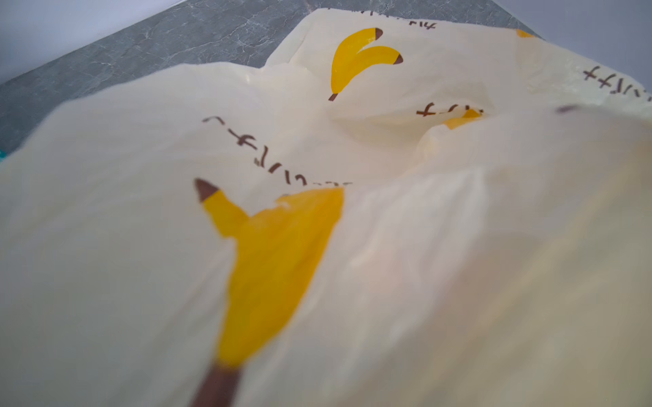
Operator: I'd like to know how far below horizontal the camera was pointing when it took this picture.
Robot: about 71°
